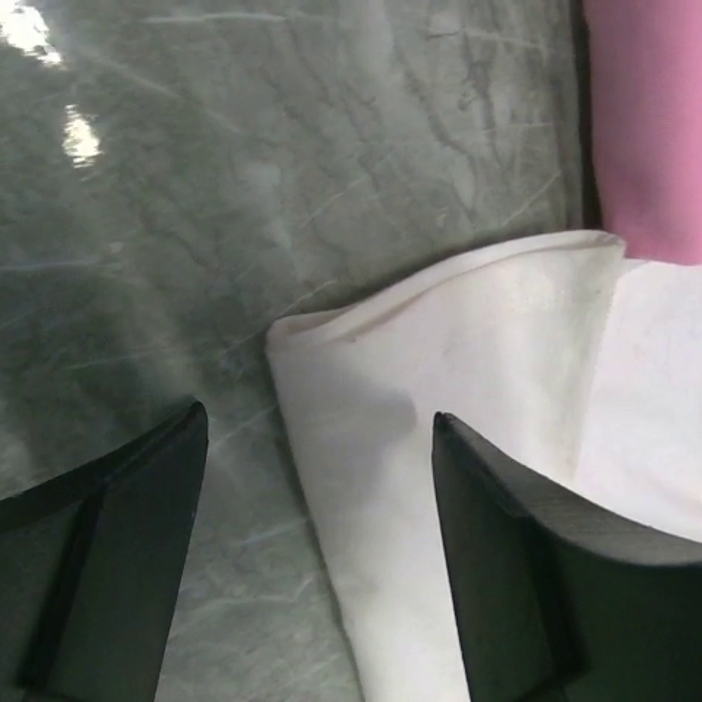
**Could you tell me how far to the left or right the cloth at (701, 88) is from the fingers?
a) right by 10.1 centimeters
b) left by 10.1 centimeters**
a)

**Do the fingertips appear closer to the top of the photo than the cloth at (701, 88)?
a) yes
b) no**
b)

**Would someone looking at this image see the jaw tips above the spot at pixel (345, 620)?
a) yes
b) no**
a)

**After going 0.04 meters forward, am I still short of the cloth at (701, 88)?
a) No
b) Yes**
b)

